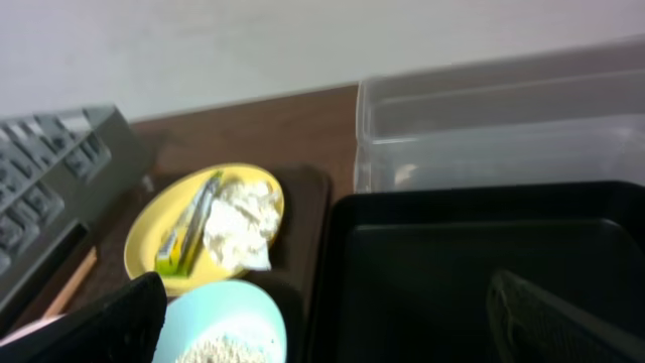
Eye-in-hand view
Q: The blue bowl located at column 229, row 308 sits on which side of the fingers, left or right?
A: The answer is left.
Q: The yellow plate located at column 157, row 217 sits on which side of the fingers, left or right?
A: The answer is left.
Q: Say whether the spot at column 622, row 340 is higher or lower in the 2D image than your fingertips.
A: The spot at column 622, row 340 is lower in the 2D image.
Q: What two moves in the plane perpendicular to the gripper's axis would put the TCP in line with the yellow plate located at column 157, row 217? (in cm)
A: Go 20.3 cm left and 13.9 cm down.
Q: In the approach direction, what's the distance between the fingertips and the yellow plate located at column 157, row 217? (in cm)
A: I'd say 27.6 cm.
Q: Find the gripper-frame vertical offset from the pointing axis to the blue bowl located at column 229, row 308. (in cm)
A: The gripper should go 14.5 cm down.
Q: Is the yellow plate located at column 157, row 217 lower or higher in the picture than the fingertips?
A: The yellow plate located at column 157, row 217 is higher in the picture.
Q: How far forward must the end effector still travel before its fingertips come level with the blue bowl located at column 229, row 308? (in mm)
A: 137 mm along the approach axis.
